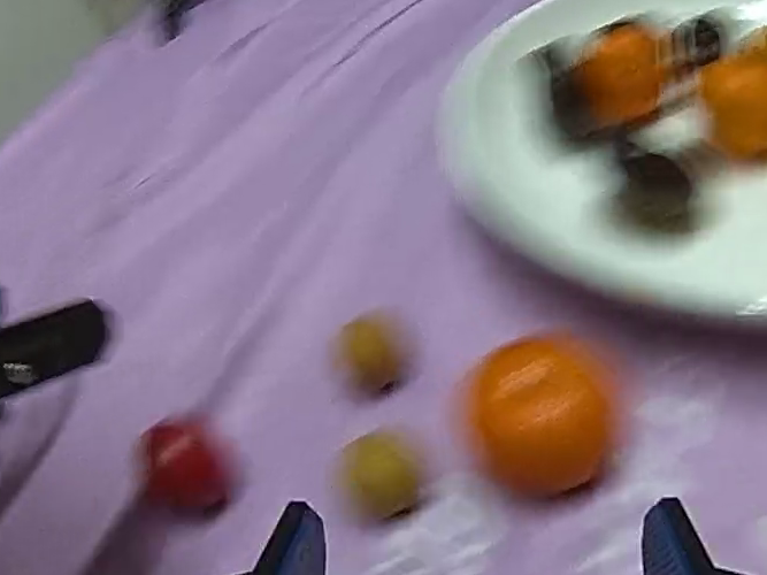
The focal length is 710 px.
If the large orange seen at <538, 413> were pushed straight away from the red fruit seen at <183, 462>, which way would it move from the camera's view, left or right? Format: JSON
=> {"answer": "right"}
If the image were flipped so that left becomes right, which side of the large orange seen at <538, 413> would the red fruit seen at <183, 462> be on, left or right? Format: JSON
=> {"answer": "right"}
